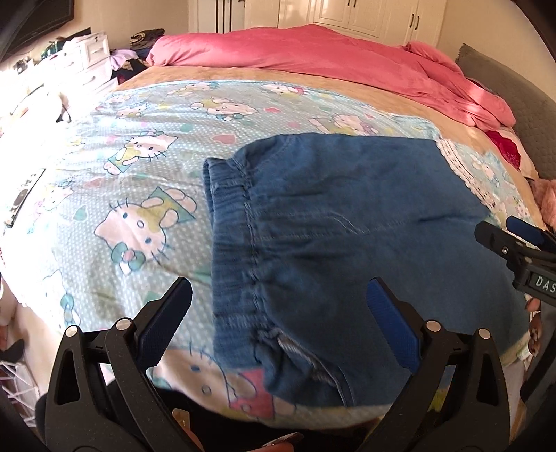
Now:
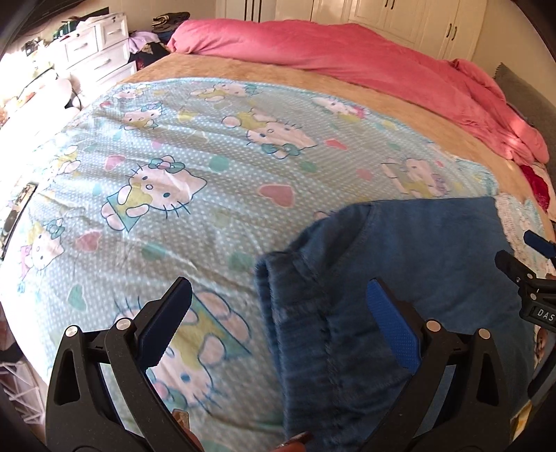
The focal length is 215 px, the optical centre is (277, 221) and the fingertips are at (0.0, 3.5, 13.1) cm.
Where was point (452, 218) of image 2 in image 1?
[375, 147]
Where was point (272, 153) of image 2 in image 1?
[223, 118]
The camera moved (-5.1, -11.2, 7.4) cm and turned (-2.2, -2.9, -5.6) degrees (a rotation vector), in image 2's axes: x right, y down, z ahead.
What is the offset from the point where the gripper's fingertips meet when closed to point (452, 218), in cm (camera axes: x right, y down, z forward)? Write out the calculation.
In image 1: (375, 147)
Lens distortion: too large to triangulate
Estimated depth: about 21.8 cm
Right of the camera: about 23.5 cm
Down from the camera: about -0.4 cm
Offset = (right, down, depth) - fingertips = (23.5, -0.4, 21.8) - (0.0, 3.5, 13.1) = (23.5, -3.9, 8.7) cm
Between the fingers? no
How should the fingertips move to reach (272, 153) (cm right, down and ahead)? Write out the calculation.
In image 1: (223, 118)
Lens distortion: too large to triangulate
Estimated depth: about 24.8 cm
Right of the camera: about -0.7 cm
Down from the camera: about -8.2 cm
Offset = (right, down, depth) - fingertips = (-0.7, -8.2, 24.8) - (0.0, 3.5, 13.1) = (-0.7, -11.7, 11.7) cm
Between the fingers? no
